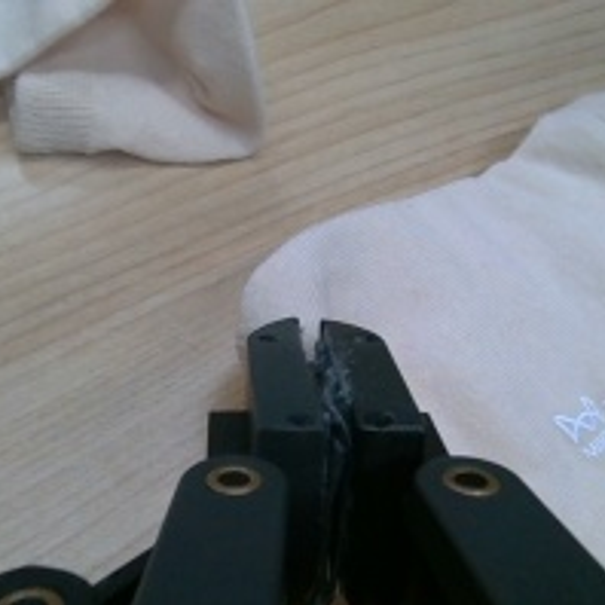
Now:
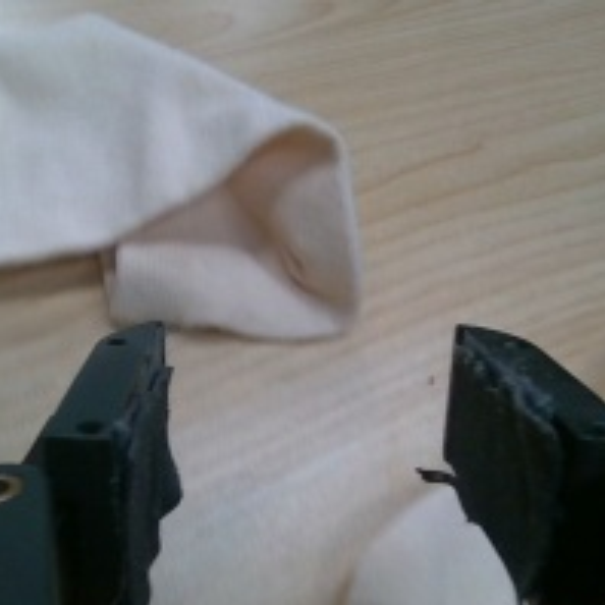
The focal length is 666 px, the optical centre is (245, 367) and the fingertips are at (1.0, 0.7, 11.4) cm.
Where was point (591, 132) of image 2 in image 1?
out of view
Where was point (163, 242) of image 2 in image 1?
[63, 70]
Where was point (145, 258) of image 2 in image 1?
[44, 84]
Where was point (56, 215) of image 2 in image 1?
out of view
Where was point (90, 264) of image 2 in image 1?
out of view
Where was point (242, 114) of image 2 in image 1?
out of view
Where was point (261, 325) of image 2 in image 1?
[166, 148]
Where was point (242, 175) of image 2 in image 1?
[138, 1]
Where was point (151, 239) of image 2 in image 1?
[50, 67]
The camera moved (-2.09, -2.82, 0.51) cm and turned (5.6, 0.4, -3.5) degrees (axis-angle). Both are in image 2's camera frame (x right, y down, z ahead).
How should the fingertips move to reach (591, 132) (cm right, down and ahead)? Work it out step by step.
Match in image 1: out of view, so can't triangulate
Depth ≈ 25.1 cm
Right of the camera ≈ 13.2 cm
Down from the camera ≈ -8.9 cm
From the fingertips = (right, down, depth) − fingertips = (13.2, -8.9, 25.1) − (1.0, 0.7, 11.4) = (12.2, -9.6, 13.7) cm
Between the fingers? no
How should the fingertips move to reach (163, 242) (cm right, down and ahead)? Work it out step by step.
Match in image 1: (63, 70)
Lens distortion: small
With the camera's turn undone = (63, 70) rotated by (-5.6, -0.4, 3.5) degrees = (81, 134)
Shift in y = 134 − 242 = -108 px
Pixels from centre = 134 − 367 = -233 px
Depth = (focal length × move down − pixels from centre × move ahead) / shift = (666 × (-2.82) − (-233) × 0.51) / (-108) = (-1878.12 − (-118.83)) / (-108) = -1759.29 / (-108) = 16.3 cm
Right of the camera = (x − centre x) × depth / focal length = (163 − 245) × 16.3 / 666 = -2.0 cm
Down from the camera = (y − centre y) × depth / focal length = (242 − 367) × 16.3 / 666 = -3.1 cm
From the fingertips = (right, down, depth) − fingertips = (-2.0, -3.1, 16.3) − (1.0, 0.7, 11.4) = (-3.0, -3.8, 4.9) cm
Between the fingers? no
